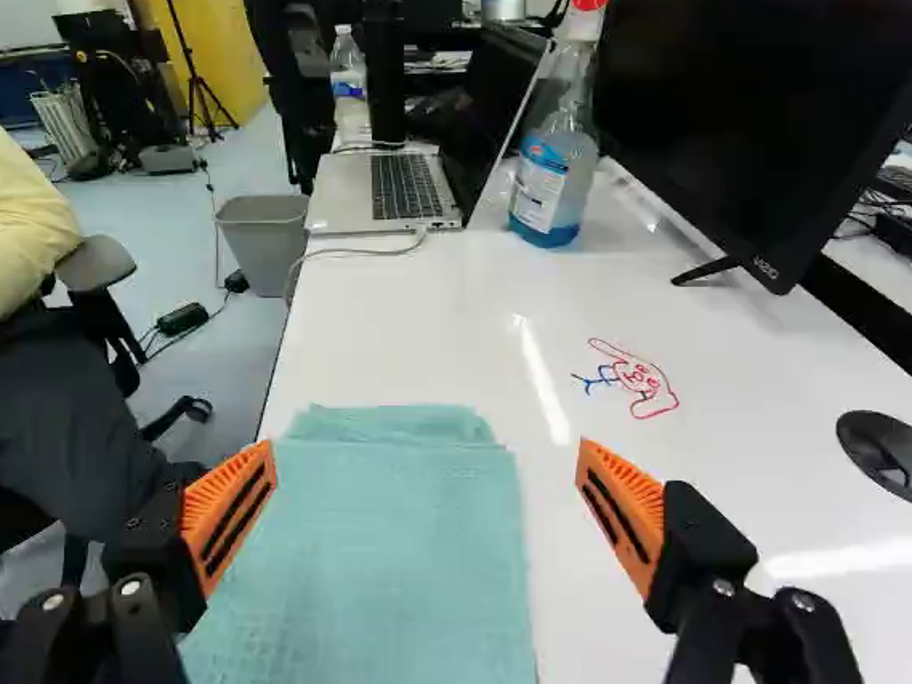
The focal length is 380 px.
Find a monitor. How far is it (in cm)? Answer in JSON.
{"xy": [754, 90], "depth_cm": 37.2}
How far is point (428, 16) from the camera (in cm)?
146.1
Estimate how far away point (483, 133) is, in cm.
53.5
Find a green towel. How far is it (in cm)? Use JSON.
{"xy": [366, 614], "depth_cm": 20.7}
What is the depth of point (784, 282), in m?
0.357
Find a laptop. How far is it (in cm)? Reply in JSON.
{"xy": [369, 191], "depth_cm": 61.0}
